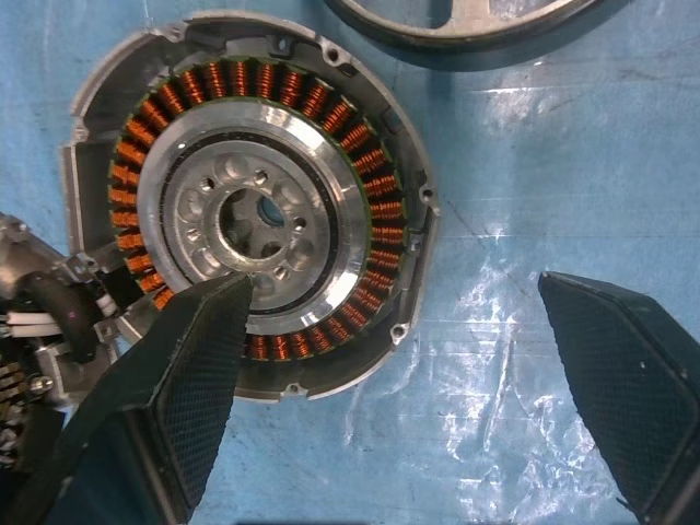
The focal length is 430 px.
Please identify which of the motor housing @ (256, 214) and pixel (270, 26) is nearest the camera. Pixel (270, 26)
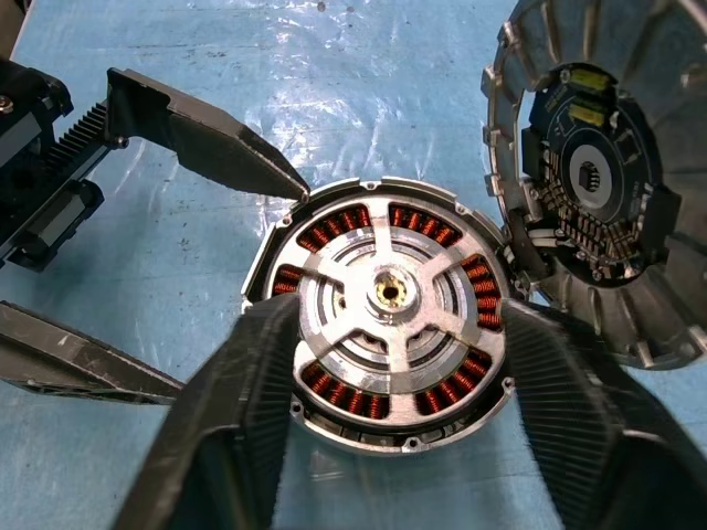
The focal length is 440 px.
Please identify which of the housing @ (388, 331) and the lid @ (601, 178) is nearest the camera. The lid
